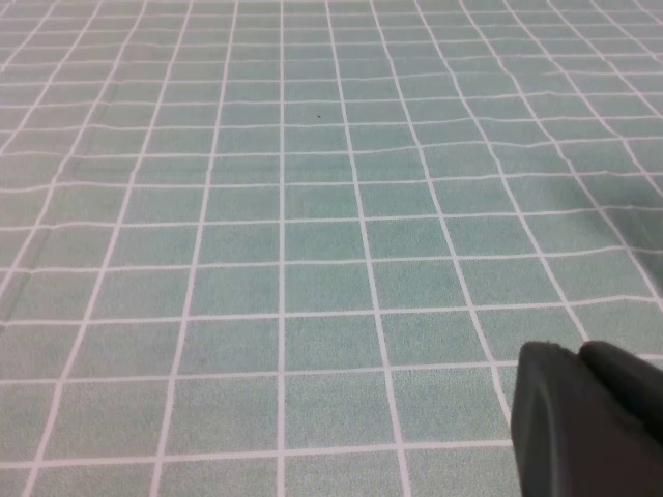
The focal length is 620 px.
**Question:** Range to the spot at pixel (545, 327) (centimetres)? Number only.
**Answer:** 29.3

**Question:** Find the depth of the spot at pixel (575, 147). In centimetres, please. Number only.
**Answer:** 41.5

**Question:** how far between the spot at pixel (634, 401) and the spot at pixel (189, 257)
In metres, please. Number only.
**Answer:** 0.274

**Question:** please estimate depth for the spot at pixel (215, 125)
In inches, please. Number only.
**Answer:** 17.6

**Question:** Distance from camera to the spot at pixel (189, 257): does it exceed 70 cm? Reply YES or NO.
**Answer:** NO.

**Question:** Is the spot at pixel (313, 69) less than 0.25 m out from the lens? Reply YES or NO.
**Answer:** NO.

